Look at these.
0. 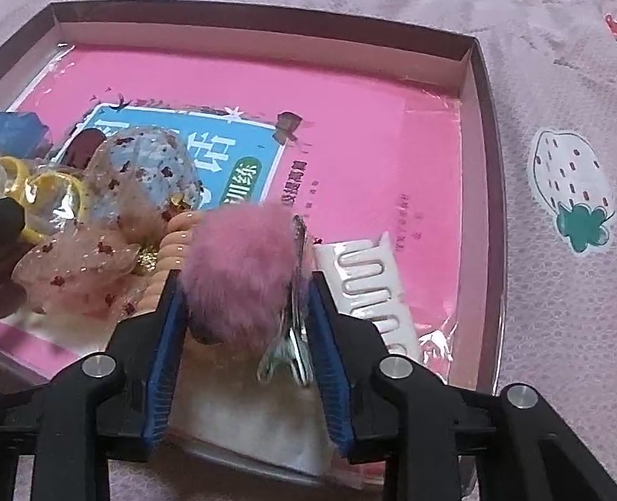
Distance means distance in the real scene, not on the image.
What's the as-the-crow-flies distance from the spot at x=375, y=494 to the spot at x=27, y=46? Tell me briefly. About 336 mm apart.
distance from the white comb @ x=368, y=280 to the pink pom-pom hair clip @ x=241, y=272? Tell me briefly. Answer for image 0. approx 53 mm
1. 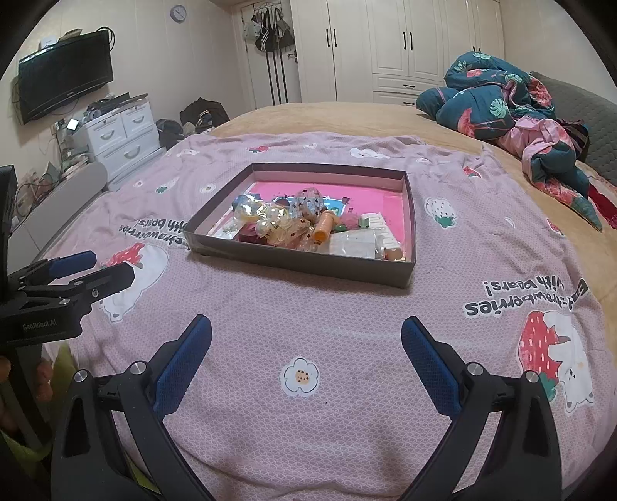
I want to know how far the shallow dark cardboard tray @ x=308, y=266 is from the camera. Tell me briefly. Its depth is about 265 mm.
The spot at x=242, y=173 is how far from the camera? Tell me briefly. Close to 430 mm.
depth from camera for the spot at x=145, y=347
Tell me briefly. The camera is 201 mm from the spot at x=145, y=347.
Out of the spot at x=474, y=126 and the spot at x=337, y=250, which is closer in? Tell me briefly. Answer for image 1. Pretty sure it's the spot at x=337, y=250.
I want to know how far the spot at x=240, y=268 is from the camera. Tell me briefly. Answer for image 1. The camera is 293 mm from the spot at x=240, y=268.
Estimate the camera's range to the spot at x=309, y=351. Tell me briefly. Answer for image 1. The spot at x=309, y=351 sits about 202 mm away.
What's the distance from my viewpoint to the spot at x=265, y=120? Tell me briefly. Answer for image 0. 225 mm.
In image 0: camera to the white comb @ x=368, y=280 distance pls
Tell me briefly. Depth: 141 mm.
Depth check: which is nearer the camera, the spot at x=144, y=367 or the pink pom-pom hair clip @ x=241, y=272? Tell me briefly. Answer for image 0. Should be the spot at x=144, y=367.
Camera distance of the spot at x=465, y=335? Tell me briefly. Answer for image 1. Its depth is about 182 mm.
